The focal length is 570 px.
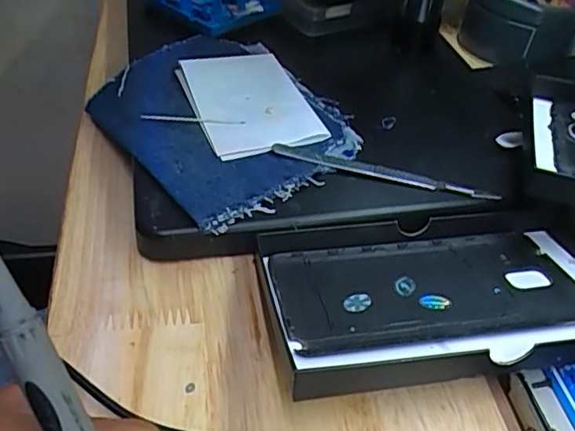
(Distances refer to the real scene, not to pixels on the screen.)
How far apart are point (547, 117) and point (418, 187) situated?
0.288 feet

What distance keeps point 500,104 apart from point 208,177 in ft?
0.723

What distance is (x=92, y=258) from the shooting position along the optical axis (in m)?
0.301

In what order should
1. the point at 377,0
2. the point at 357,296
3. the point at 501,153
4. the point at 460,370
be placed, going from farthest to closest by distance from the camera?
the point at 377,0
the point at 501,153
the point at 357,296
the point at 460,370

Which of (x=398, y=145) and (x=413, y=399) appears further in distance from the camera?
(x=398, y=145)

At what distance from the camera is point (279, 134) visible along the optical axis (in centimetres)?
34.1

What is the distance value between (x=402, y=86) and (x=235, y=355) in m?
0.276

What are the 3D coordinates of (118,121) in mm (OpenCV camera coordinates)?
(-112, -62, 377)

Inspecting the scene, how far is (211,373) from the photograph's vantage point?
25.4 cm

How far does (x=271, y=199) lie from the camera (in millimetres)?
304

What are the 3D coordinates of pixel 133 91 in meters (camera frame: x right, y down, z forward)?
(-0.103, -0.082, 0.378)

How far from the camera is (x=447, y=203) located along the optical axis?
32.0cm

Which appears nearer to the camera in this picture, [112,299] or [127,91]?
[112,299]

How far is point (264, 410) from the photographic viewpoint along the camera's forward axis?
0.240 meters

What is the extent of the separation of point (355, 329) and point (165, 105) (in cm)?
18.4

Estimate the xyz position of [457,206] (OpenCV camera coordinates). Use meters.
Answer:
(0.096, -0.005, 0.320)

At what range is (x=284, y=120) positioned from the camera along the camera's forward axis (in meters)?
0.350

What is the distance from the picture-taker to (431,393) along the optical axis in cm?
25.2

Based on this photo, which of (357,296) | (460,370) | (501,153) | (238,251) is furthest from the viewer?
(501,153)

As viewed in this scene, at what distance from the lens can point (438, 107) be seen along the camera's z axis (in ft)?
1.256

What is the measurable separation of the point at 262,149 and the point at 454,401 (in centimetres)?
17.3

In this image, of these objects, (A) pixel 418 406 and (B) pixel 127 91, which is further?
(B) pixel 127 91
